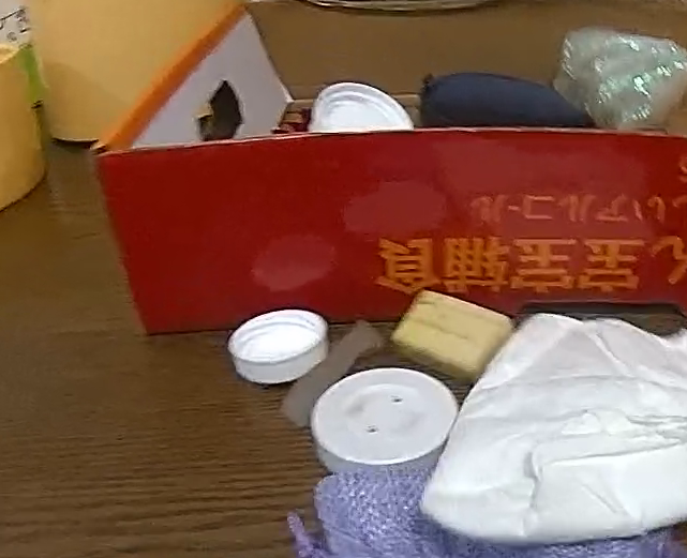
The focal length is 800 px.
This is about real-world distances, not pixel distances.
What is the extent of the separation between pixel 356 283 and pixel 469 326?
41 millimetres

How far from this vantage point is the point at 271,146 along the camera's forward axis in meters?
0.235

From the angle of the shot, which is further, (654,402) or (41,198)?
(41,198)

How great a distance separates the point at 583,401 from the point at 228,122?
0.760 feet

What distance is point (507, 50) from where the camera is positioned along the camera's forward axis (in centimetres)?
43.1

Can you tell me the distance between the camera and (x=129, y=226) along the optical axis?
0.834 feet

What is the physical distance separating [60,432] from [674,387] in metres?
0.184

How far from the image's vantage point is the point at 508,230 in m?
0.245

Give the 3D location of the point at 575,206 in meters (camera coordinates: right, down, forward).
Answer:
(0.069, -0.024, 0.237)

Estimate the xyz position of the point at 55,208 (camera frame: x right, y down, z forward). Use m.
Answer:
(-0.148, -0.041, 0.393)

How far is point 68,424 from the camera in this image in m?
0.245

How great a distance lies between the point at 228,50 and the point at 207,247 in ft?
0.549

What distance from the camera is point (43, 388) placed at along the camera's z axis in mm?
263

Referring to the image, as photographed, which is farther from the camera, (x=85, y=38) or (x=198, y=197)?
(x=85, y=38)

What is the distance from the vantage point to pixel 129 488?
0.709 ft

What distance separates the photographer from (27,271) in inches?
13.37

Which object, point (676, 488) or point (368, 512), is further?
point (368, 512)
